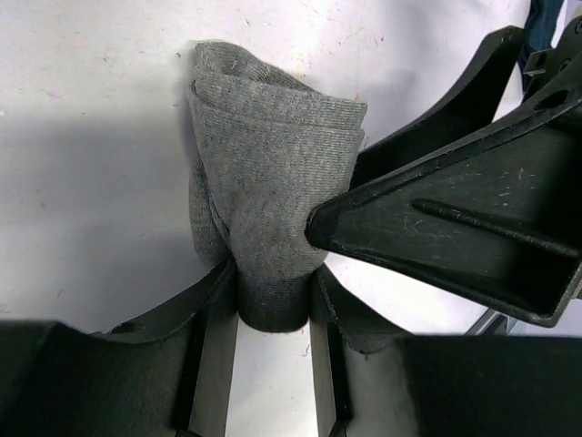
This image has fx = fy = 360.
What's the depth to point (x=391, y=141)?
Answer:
I'd estimate 0.164m.
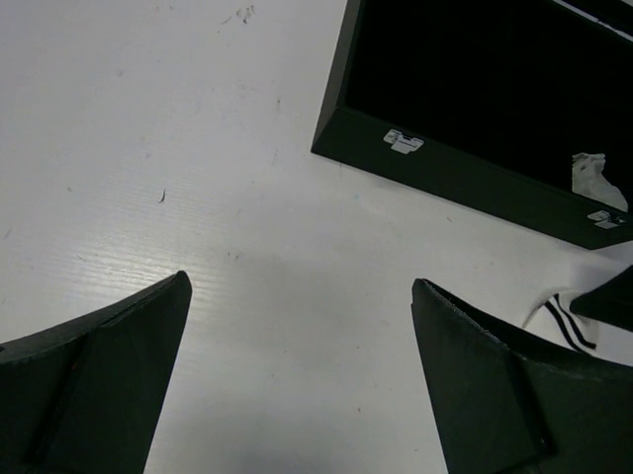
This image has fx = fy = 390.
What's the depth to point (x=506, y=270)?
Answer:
I'd estimate 0.406m.
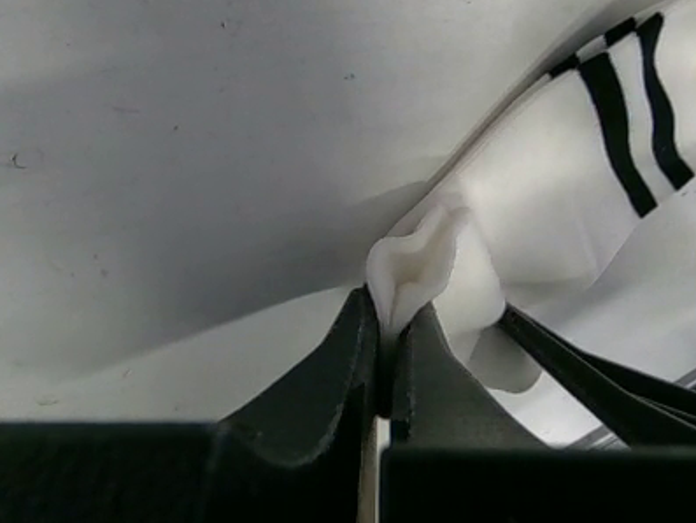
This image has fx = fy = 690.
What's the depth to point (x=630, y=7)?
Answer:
I'd estimate 0.144m.
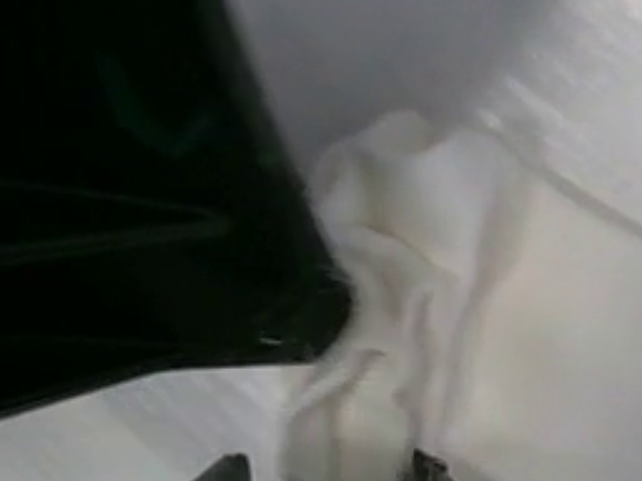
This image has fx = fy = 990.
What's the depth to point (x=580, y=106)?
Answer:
I'd estimate 0.146m.
